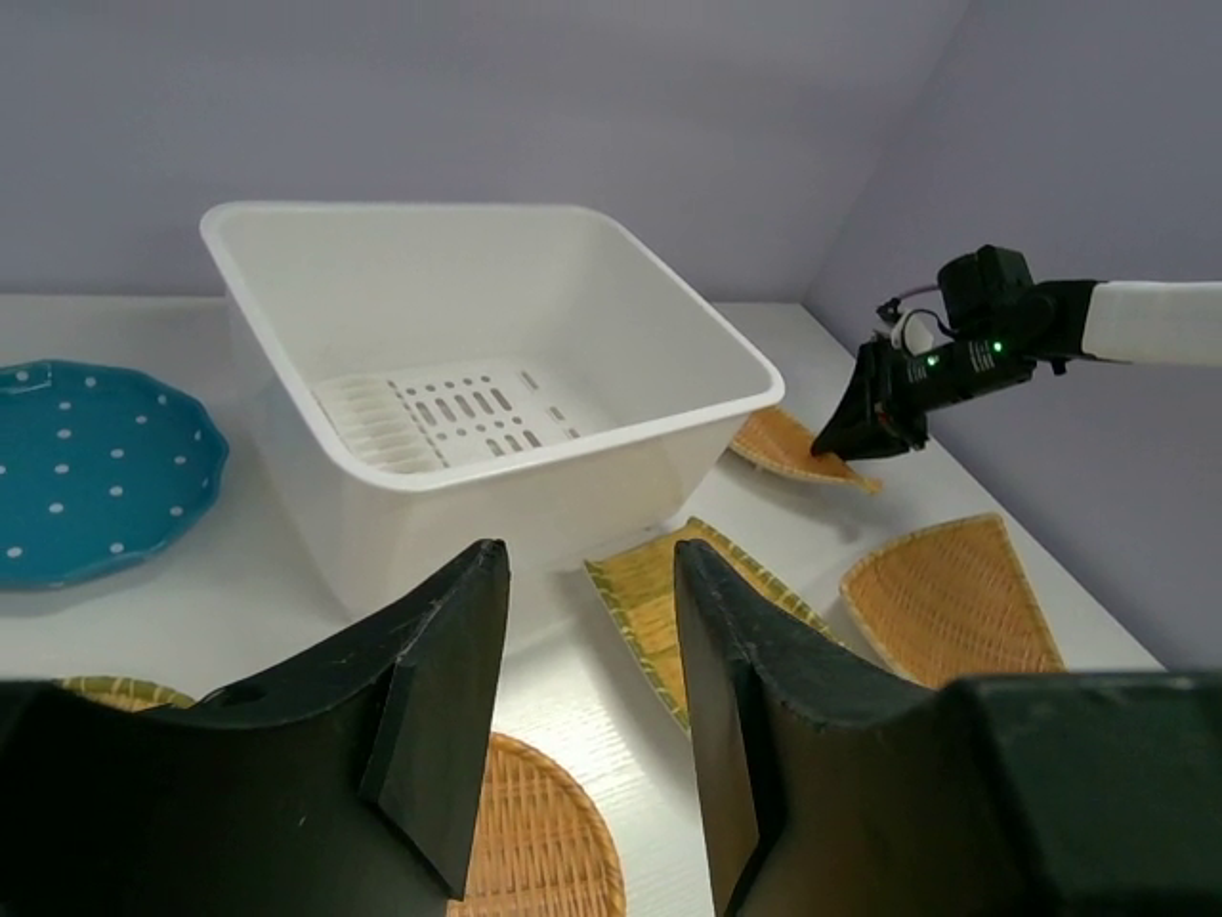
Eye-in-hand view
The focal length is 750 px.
- Along the horizontal axis of the image, is the white bin seen at column 464, row 373 left or right of the orange woven plate seen at column 944, row 606?
= left
- Does the white bin seen at column 464, row 373 come in wider than 62 centimetres? True or false?
= false
- Using the white bin seen at column 464, row 373 as the origin, is the orange woven plate seen at column 944, row 606 up or down along the image's vertical axis?
= down
